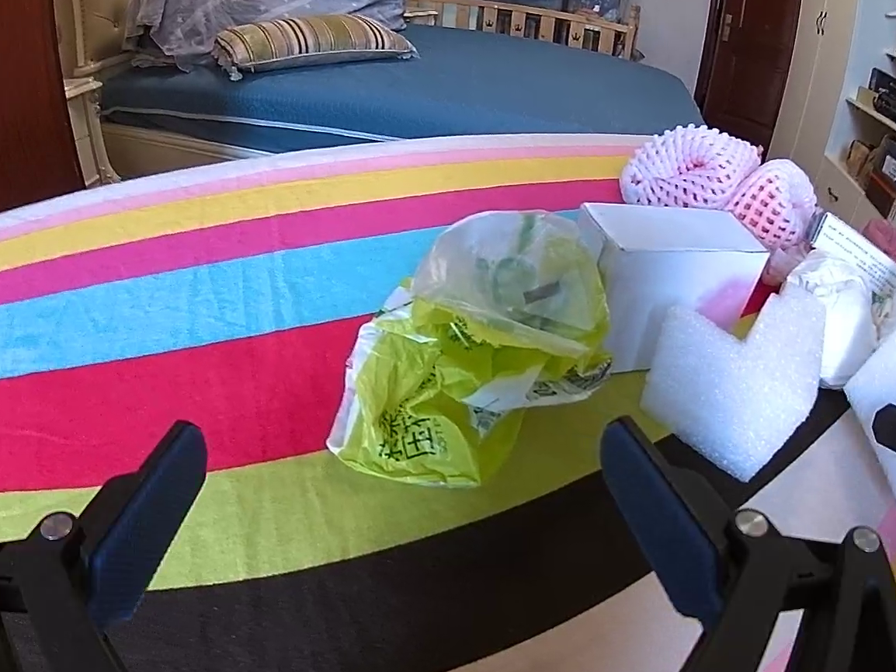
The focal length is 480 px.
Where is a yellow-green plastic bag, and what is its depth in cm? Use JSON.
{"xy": [498, 328], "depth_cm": 13.9}
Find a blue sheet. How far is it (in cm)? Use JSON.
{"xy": [468, 82], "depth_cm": 114.2}
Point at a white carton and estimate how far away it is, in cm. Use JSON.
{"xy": [662, 258], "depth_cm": 16.2}
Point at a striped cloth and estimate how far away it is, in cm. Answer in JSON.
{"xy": [330, 626], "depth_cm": 11.5}
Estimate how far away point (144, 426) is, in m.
0.17
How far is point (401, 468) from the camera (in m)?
0.15
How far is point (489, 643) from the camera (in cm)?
11.1
